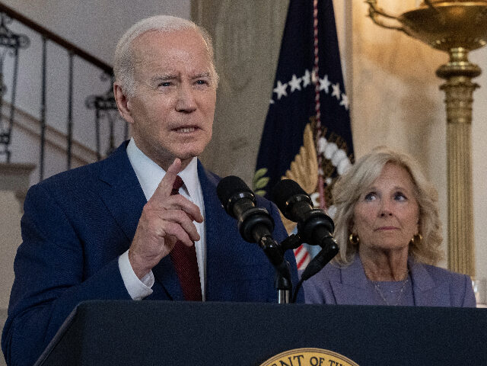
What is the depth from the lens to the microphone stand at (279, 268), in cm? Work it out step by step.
Edge pixels: (267, 235), (289, 303)
Actual span parallel to the image plane ~ 8.5 cm
Span in pixels = sqrt((289 - 267)**2 + (303 - 235)**2) = 71 px
Focal length ~ 2460 px
Depth = focal length * actual span / span in pixels = 2460 * 8.5 / 71 = 294.5 cm
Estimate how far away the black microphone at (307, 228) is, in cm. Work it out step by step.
Edge pixels: (284, 179), (318, 272)
Actual span parallel to the image plane ~ 11.8 cm
Span in pixels = sqrt((318 - 284)**2 + (272 - 179)**2) = 99 px
Depth = focal length * actual span / span in pixels = 2460 * 11.8 / 99 = 293.2 cm
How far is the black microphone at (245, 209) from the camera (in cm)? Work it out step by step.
Edge pixels: (222, 178), (261, 241)
Actual span parallel to the image plane ~ 8.8 cm
Span in pixels = sqrt((261 - 222)**2 + (241 - 178)**2) = 74 px
Depth = focal length * actual span / span in pixels = 2460 * 8.8 / 74 = 292.5 cm
